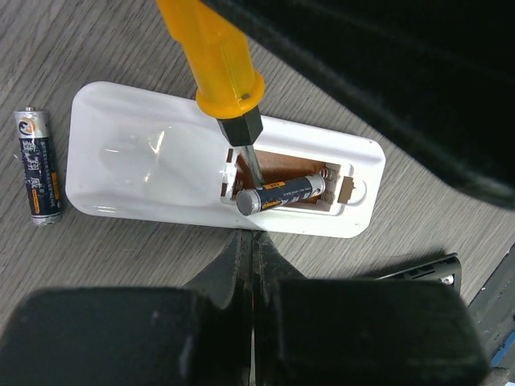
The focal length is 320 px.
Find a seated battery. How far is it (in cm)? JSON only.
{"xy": [281, 195], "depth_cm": 12.5}
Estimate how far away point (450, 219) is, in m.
0.19
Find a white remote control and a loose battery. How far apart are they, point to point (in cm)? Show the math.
White remote control: at (136, 161), depth: about 12.0 cm
Loose battery: at (38, 165), depth: about 11.2 cm
Difference in the image plane: about 3.3 cm
Depth difference = 12.0 - 11.2 = 0.8 cm
Distance = sqrt(difference in the image plane^2 + depth difference^2) = sqrt(3.3^2 + 0.8^2) = 3.4 cm
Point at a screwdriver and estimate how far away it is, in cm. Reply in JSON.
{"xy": [213, 59], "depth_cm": 7.0}
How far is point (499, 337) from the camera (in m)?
0.24
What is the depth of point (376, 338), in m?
0.03
